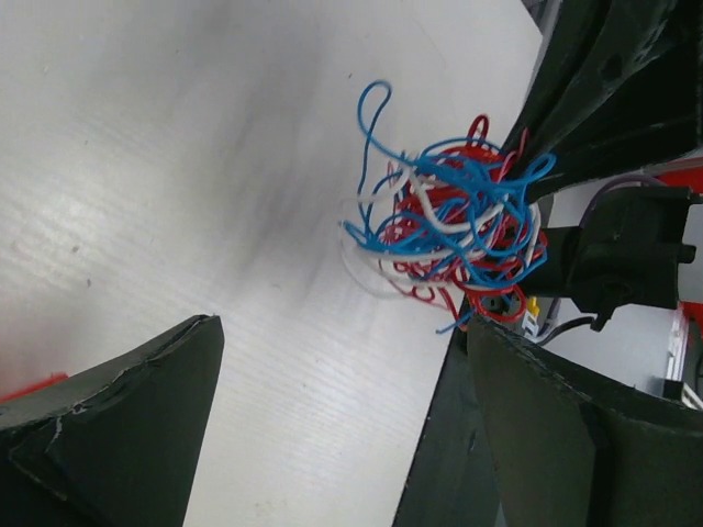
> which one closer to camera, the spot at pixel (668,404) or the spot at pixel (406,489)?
Going with the spot at pixel (668,404).
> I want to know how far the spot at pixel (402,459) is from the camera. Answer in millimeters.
That's 352 millimetres.
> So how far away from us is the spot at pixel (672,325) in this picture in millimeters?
Depth: 755 millimetres.
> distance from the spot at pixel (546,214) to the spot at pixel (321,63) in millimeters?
My estimate is 289 millimetres.
